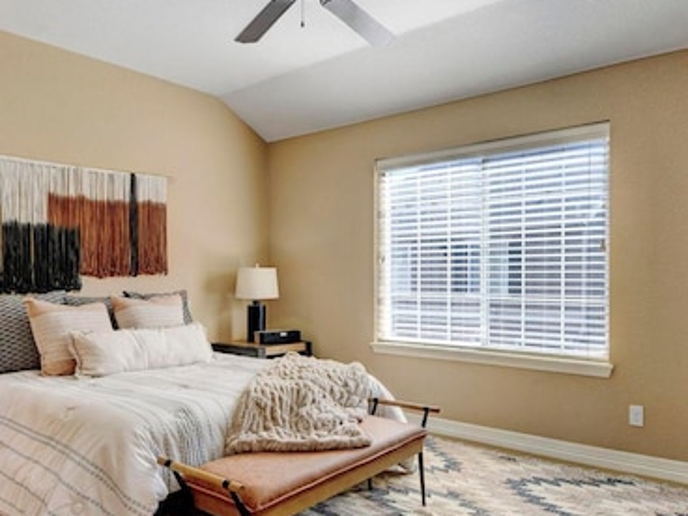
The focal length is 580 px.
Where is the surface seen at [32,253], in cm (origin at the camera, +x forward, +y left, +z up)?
(392, 206, 1)

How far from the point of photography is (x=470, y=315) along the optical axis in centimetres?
414

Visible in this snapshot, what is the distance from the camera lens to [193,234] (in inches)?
190

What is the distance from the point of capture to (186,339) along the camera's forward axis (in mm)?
3602

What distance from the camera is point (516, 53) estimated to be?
368 cm

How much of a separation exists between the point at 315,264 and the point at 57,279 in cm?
201

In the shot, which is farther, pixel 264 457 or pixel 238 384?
pixel 238 384

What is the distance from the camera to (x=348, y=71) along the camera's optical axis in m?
4.28

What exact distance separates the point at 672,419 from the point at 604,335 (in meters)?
0.61

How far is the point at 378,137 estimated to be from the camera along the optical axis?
4722 mm

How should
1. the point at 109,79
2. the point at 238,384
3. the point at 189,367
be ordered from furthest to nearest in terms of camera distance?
1. the point at 109,79
2. the point at 189,367
3. the point at 238,384

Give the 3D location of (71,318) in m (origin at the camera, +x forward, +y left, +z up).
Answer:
(3.45, 1.61, -0.37)

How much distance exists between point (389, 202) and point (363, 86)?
88 centimetres

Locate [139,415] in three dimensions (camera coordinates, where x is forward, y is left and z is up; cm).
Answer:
(227, 81, -63)

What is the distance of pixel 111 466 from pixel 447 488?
5.83 ft

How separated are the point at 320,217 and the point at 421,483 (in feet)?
8.90

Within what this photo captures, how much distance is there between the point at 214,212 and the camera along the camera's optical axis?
16.4ft

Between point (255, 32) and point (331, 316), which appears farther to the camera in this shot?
point (331, 316)

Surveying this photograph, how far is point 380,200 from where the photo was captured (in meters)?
4.70

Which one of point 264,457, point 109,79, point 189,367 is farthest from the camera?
point 109,79

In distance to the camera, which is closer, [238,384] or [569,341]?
[238,384]

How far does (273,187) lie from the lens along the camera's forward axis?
5.42 m

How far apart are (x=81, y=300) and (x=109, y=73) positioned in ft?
5.49
